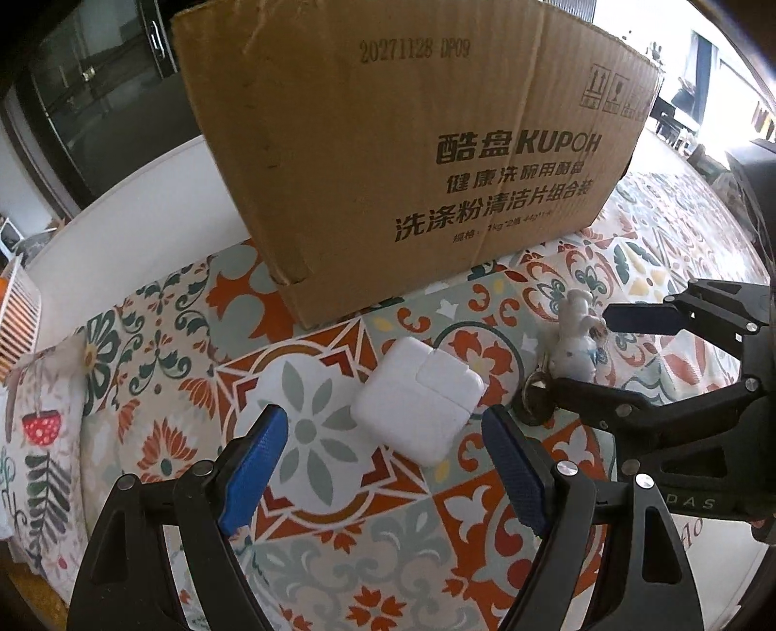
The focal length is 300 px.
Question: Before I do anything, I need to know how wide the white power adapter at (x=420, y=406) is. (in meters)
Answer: Approximately 0.043 m

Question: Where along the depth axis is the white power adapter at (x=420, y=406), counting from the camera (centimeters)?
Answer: Approximately 11.3 cm

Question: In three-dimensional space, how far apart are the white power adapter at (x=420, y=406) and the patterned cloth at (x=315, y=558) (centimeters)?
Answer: Approximately 9.1 cm

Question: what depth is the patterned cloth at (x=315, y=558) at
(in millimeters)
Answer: Approximately 108 mm

